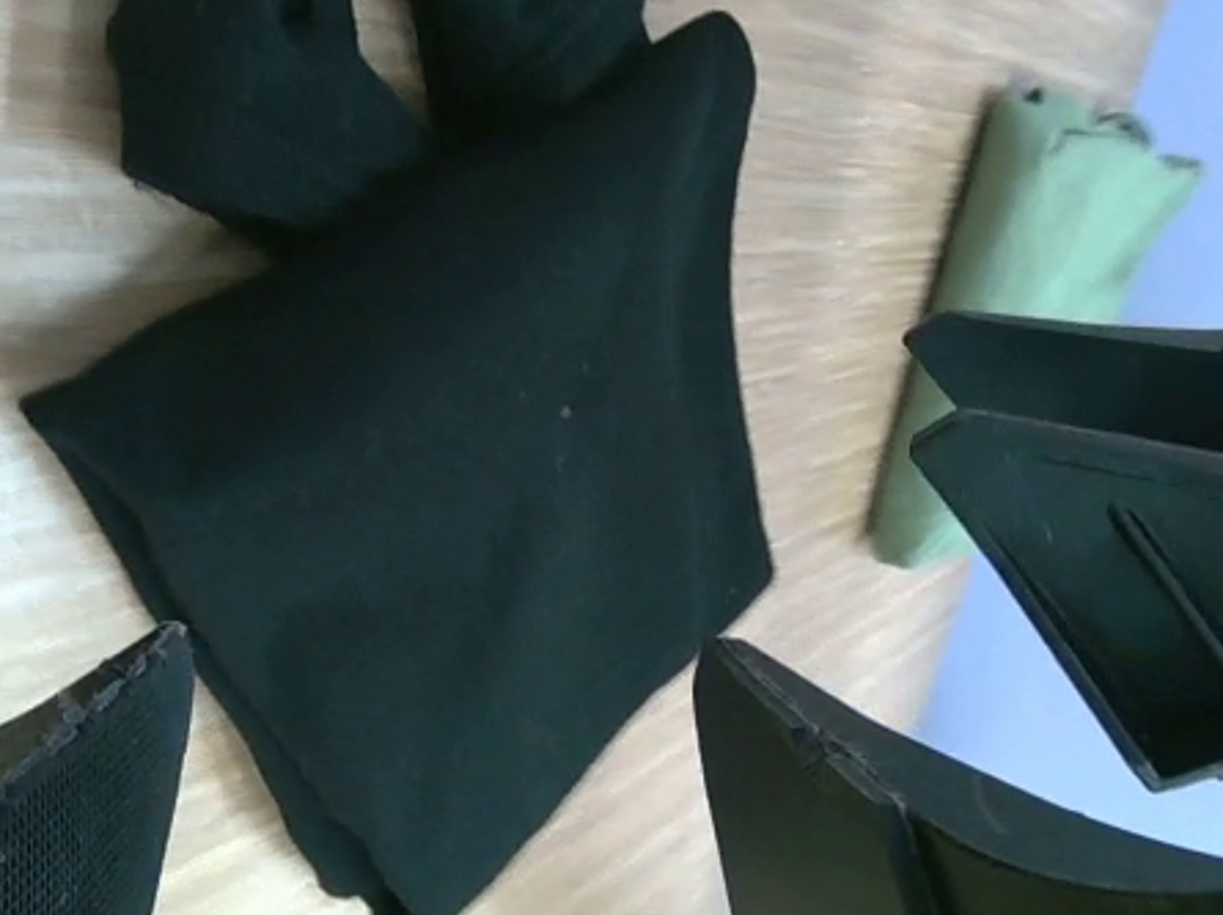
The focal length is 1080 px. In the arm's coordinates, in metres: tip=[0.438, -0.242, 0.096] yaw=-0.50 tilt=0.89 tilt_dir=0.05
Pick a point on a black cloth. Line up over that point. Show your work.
Black cloth: pixel (427, 471)
Going straight down, the gripper lands at: (202, 518)
Error right in the picture ≈ 0.049 m
Error up in the picture ≈ -0.005 m (as if seen from straight overhead; perspective puts the point's pixel above the landing spot)
Picture right, in the arm's axes = (cos(yaw), sin(yaw)) = (cos(-0.50), sin(-0.50)) = (0.878, -0.479)
Picture up, in the arm's axes = (-sin(yaw), cos(yaw)) = (0.479, 0.878)
Move = error right × picture right + error up × picture up = 0.049 × (0.878, -0.479) + (-0.005) × (0.479, 0.878) = (0.041, -0.028) m
Target = tip + move = (0.438, -0.242) + (0.041, -0.028) = (0.479, -0.270) m
Distance to move = √(0.041² + (-0.028)²) = 0.050 m
Lined up already (within 0.02 m)? 0.050 ≥ 0.02, so no
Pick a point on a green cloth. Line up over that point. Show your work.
Green cloth: pixel (1067, 196)
Going straight down, the gripper lands at: (202, 518)
Error right in the picture ≈ 0.420 m
Error up in the picture ≈ 0.007 m
Picture right, in the arm's axes = (cos(yaw), sin(yaw)) = (cos(-0.50), sin(-0.50)) = (0.878, -0.479)
Picture up, in the arm's axes = (-sin(yaw), cos(yaw)) = (0.479, 0.878)
Move = error right × picture right + error up × picture up = 0.420 × (0.878, -0.479) + 0.007 × (0.479, 0.878) = (0.372, -0.195) m
Target = tip + move = (0.438, -0.242) + (0.372, -0.195) = (0.810, -0.437) m
Distance to move = √(0.372² + (-0.195)²) = 0.420 m
Lined up already (within 0.02 m)? 0.420 ≥ 0.02, so no
